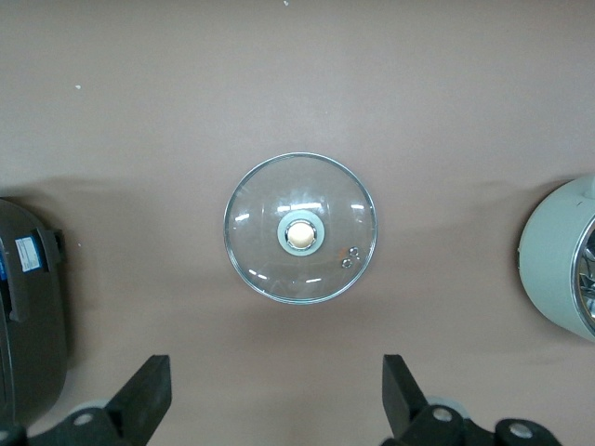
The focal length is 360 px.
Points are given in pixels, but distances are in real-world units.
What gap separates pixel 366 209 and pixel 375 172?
59 millimetres

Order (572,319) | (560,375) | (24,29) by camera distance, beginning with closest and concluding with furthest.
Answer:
(572,319) < (24,29) < (560,375)

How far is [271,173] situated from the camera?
560 mm

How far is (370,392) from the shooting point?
0.600m

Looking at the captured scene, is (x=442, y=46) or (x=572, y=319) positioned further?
(x=442, y=46)

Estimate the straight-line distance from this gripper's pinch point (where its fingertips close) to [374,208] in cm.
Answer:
42.5

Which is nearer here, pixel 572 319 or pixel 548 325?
pixel 572 319

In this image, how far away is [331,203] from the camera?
0.565 metres

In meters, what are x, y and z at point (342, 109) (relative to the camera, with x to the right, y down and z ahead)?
(0.064, -0.180, 0.549)

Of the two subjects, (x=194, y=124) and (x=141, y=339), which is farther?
(x=141, y=339)

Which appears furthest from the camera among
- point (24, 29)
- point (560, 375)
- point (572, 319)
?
point (560, 375)

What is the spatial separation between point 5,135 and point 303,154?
465 millimetres

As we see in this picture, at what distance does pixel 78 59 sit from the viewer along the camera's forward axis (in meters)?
0.542

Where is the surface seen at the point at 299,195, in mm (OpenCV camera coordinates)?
(-1, -49, 563)

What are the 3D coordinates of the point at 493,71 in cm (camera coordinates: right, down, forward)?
(29.3, -23.7, 54.2)

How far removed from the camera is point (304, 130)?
1.815 feet

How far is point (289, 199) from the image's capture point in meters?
0.564

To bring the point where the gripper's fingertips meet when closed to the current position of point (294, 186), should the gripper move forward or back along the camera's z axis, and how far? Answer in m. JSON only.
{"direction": "forward", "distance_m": 0.398}

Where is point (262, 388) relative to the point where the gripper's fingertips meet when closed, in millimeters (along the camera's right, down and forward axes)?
(-53, 208, 436)

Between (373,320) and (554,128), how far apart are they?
0.410 metres

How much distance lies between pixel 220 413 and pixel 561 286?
55.1 cm

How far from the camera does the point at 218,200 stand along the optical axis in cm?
56.6

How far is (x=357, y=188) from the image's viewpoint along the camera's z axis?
56.2cm

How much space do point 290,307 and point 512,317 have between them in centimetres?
36.4

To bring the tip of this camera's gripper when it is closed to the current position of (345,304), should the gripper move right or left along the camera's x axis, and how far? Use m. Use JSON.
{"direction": "right", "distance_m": 0.083}

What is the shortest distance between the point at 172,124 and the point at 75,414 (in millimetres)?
513

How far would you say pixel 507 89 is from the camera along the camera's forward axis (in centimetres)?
54.5
